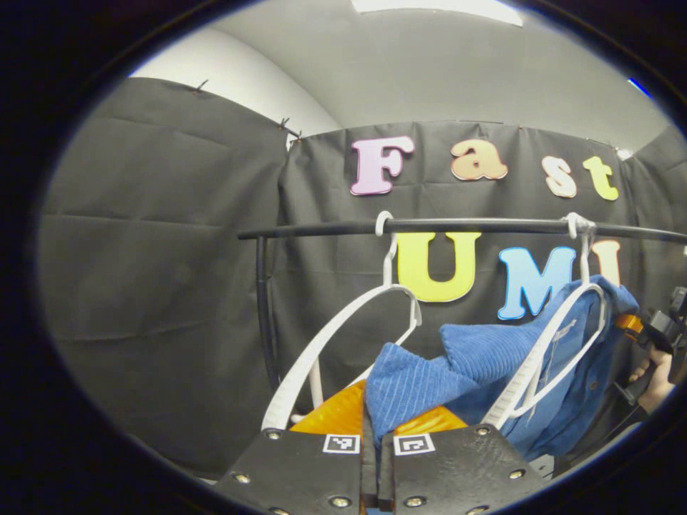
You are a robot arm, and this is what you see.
As seen in the photo, which lies farther from the camera: pixel (279, 207) or pixel (423, 106)?
A) pixel (279, 207) B) pixel (423, 106)
B)

I'm wondering how far pixel (187, 234) is from pixel (279, 207).
A) 511 millimeters B) 334 millimeters
A)

Depth estimate for pixel (395, 270), please.
A) 1297 millimeters B) 917 millimeters
B)

For this photo, is pixel (320, 92) or pixel (187, 234) closer to the camera?
A) pixel (187, 234) B) pixel (320, 92)
A)

How far off is pixel (200, 188) from pixel (320, 92)?
A) 2236 millimeters B) 250 millimeters C) 519 millimeters D) 1077 millimeters
A)

Can you tell how far pixel (200, 188) is from the camera?
A) 1663 millimeters B) 3634 millimeters C) 761 millimeters
C)

dist pixel (346, 247) to pixel (395, 270)?
A) 347 millimeters B) 234 millimeters C) 514 millimeters D) 762 millimeters
B)

